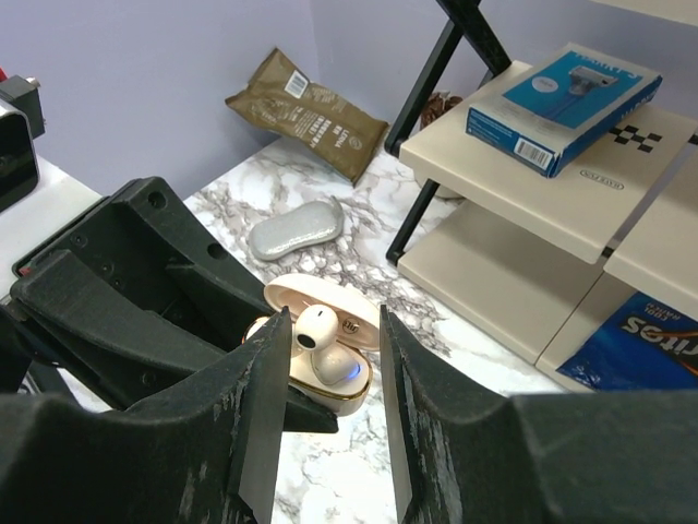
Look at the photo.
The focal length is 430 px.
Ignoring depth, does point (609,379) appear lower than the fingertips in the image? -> Yes
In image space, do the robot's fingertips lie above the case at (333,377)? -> Yes
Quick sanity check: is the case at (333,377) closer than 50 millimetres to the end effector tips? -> Yes
